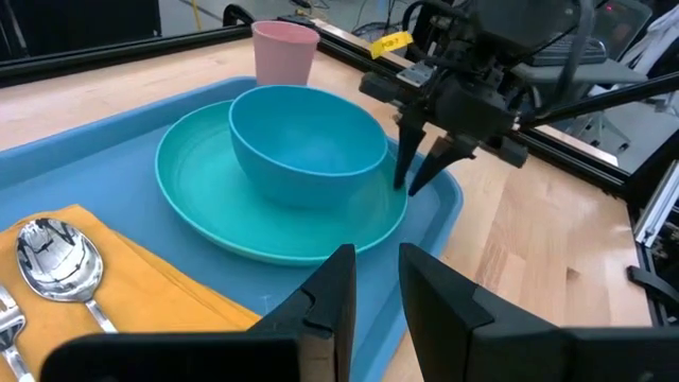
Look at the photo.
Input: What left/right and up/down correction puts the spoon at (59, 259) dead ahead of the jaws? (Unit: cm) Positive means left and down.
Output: (21, 7)
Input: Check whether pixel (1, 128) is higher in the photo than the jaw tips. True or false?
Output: true
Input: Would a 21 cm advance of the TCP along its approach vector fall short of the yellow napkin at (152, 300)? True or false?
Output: false
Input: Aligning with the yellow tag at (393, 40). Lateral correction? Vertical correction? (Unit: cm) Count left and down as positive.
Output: (-4, -8)
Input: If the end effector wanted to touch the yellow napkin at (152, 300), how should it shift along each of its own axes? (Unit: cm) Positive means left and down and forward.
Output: (15, 10, 11)
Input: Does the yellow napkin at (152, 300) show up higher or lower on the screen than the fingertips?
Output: lower
